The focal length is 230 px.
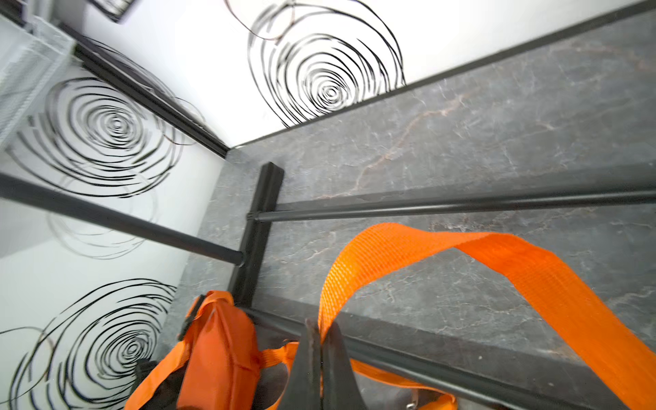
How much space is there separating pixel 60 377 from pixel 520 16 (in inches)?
38.83

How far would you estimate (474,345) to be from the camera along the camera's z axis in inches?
8.59

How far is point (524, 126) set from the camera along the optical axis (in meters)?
0.265

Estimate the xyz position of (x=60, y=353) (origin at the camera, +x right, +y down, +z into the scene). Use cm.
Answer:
(-53.2, 28.5, 46.6)

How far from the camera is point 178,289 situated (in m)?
0.571

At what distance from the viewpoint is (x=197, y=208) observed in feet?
2.276

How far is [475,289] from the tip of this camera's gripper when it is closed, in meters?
0.213

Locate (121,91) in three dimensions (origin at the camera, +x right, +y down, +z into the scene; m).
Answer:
(-0.489, -0.258, 0.558)

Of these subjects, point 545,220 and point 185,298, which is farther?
point 185,298

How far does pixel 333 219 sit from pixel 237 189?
0.322m

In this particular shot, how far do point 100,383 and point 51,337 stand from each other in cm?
14.4

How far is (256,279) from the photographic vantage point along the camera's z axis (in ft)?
1.369

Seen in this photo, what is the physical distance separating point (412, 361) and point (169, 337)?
1.780 ft

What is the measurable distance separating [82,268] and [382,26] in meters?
0.742

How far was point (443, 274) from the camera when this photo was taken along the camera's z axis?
0.255 m

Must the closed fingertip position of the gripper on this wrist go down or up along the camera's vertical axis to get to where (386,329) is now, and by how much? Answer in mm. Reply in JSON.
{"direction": "down", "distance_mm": 85}

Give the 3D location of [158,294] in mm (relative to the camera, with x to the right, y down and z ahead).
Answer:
(-431, 223, 605)

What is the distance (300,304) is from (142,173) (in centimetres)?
53.8

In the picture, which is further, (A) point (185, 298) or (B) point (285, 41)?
(A) point (185, 298)

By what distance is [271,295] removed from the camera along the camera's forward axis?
0.388 metres

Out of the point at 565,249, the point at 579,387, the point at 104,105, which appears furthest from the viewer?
the point at 104,105

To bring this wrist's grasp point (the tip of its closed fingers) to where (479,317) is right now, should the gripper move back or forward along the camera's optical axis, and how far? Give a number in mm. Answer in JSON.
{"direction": "forward", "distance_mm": 129}

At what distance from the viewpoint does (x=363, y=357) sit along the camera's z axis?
23.9cm

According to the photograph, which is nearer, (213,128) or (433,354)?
(433,354)

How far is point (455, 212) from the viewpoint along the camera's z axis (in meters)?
0.260

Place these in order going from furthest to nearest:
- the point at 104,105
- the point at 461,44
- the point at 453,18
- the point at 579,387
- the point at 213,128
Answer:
the point at 213,128 > the point at 104,105 > the point at 461,44 > the point at 453,18 > the point at 579,387

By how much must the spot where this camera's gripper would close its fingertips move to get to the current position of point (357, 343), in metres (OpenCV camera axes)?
(0.039, 0.092, 0.156)
